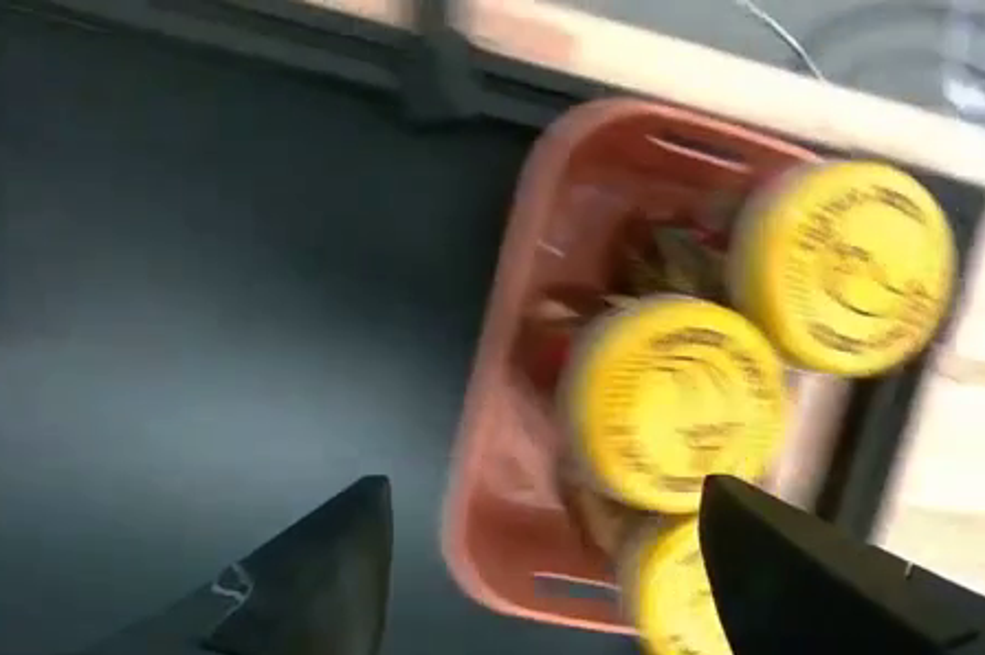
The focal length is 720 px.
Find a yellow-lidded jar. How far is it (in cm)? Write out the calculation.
Pixel: (843, 256)
Edge pixels: (842, 163), (842, 374)
Span in pixels = 374 - 163 = 211 px
Actual span ~ 4.8 cm
Distance = focal length * actual span / span in pixels = 720 * 4.8 / 211 = 16.4 cm
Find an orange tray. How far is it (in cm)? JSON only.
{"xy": [634, 157], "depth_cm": 22.4}
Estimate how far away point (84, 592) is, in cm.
26.3
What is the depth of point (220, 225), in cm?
24.5
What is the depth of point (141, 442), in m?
0.256
